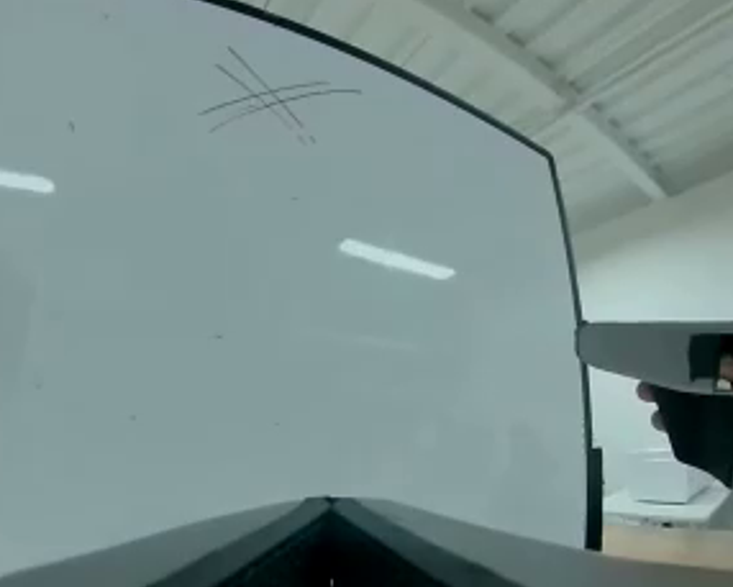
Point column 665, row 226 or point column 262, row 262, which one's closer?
point column 262, row 262
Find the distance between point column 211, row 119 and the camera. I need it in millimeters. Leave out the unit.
370
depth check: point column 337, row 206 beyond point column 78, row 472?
yes
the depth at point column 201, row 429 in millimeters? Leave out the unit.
290
